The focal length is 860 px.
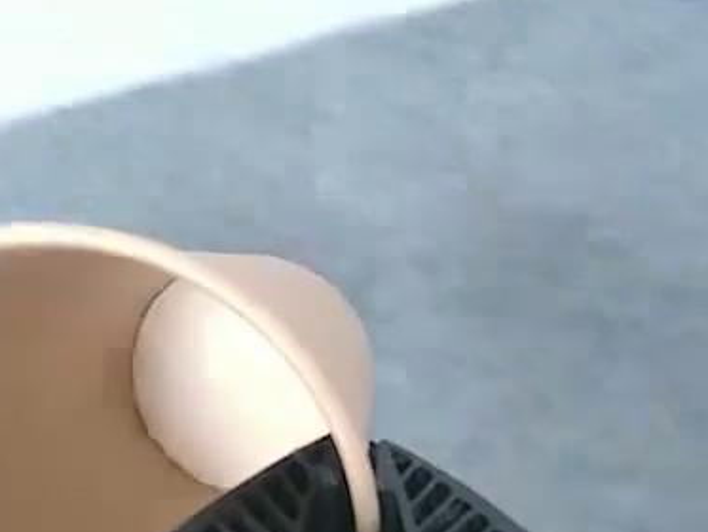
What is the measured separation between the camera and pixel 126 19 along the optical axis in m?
0.449

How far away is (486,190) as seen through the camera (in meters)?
0.425

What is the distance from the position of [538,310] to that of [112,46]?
258 mm

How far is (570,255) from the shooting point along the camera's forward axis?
0.402m

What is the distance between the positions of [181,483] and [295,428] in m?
0.029

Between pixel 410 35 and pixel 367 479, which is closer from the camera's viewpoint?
pixel 367 479

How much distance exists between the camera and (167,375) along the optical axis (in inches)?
7.83

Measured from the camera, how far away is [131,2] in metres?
0.442

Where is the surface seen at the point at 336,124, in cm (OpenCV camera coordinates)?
(-0.9, -7.4, 45.7)

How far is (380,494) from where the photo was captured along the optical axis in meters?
0.122

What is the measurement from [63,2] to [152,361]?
0.962ft

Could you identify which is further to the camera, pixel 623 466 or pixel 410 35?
pixel 410 35

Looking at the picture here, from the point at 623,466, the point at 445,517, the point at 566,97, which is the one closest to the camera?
the point at 445,517

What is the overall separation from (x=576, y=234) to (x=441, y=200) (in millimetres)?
68

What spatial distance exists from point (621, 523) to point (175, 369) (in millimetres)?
223

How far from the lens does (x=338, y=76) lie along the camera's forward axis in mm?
471

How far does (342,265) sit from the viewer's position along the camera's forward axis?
1.365 ft

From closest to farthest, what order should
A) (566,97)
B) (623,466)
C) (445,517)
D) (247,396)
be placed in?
(445,517) < (247,396) < (623,466) < (566,97)

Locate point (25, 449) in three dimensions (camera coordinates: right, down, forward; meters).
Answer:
(-0.063, 0.035, 0.168)

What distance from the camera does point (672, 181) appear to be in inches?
16.24

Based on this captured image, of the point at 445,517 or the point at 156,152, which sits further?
the point at 156,152

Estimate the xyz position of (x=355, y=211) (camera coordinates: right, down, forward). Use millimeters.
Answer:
(1, -27, 430)

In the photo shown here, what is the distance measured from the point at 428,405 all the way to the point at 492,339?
0.141 ft
